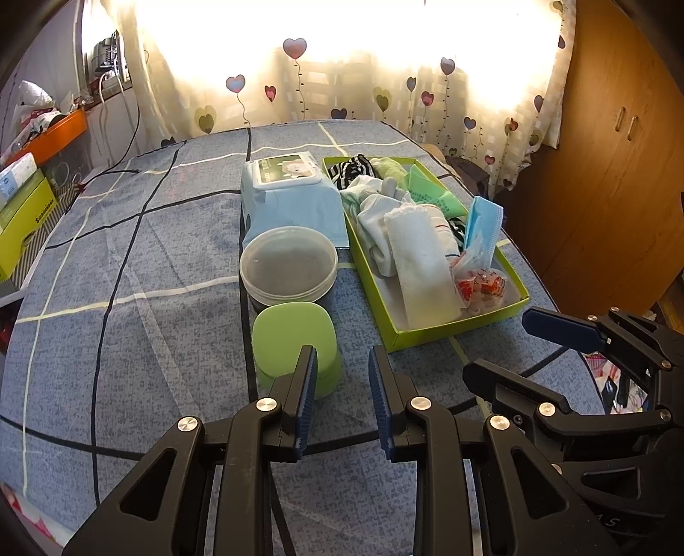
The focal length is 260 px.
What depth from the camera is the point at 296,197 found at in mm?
218

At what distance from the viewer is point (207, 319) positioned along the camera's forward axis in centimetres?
20.9

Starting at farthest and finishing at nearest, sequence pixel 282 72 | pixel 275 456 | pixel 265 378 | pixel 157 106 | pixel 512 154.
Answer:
pixel 512 154
pixel 282 72
pixel 157 106
pixel 265 378
pixel 275 456

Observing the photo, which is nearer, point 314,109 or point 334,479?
point 334,479

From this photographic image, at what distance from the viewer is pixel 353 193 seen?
261 millimetres

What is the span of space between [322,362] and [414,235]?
122mm

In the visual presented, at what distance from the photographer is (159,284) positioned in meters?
0.226

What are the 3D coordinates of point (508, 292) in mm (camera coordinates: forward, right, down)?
(231, 173, 6)

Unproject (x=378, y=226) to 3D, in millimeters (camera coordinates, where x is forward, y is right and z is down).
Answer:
(217, 32, -51)

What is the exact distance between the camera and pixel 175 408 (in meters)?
0.157

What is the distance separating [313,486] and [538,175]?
3.635ft

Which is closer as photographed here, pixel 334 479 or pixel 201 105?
pixel 334 479

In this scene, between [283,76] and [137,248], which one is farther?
[283,76]

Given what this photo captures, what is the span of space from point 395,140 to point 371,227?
37.6 centimetres

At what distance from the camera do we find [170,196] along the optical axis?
32.2cm

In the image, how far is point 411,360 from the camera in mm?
201

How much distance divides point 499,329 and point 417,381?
0.349ft

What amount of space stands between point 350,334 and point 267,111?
604mm

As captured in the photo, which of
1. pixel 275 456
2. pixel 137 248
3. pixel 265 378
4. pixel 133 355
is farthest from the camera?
pixel 137 248

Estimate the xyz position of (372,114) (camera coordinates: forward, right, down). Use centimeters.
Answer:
(64.1, 9.6, -50.1)

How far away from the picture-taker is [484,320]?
204 millimetres

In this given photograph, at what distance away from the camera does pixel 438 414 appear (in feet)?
0.237
